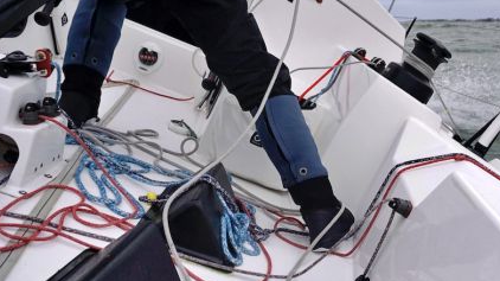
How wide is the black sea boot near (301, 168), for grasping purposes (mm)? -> About 113 millimetres, judging by the image.
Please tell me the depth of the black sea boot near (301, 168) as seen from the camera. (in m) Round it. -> It's roughly 1.89 metres from the lens.
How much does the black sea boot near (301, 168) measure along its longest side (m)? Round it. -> 0.43 metres.
